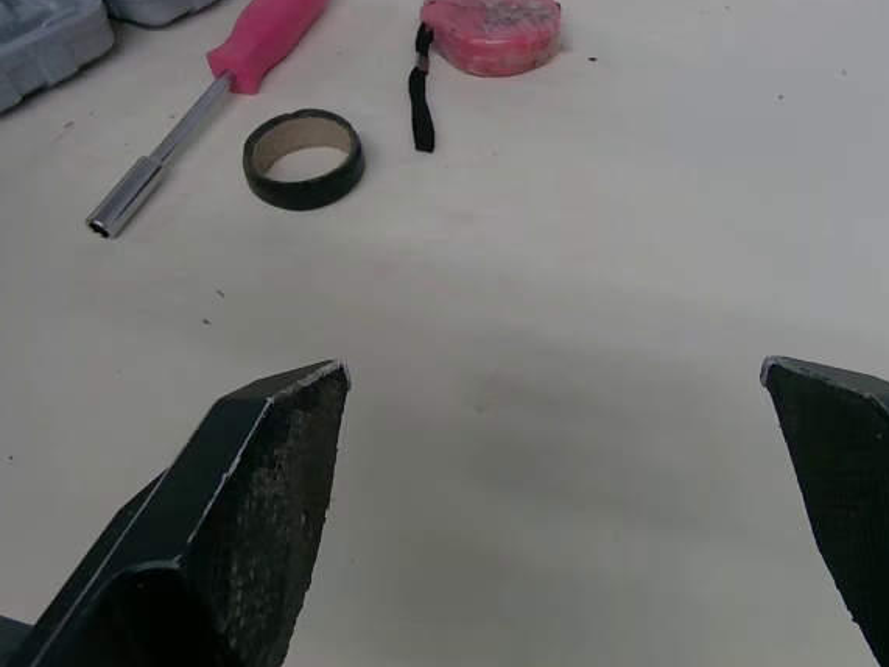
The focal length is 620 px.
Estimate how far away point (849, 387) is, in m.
0.078
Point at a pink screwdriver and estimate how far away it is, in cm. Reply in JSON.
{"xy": [277, 16], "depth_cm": 27.3}
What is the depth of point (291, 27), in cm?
27.9
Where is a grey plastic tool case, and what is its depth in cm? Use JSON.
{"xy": [53, 14], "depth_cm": 25.9}
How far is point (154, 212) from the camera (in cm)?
21.8
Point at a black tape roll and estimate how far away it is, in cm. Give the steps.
Pixel: (309, 128)
Endpoints: (247, 174), (360, 146)
Apparent size = sqrt((360 - 247)^2 + (174 - 146)^2) = 116 px
Real size ≈ 4.2 cm
Depth = focal length * real size / apparent size = 620 * 4.2 / 116 = 22.4 cm
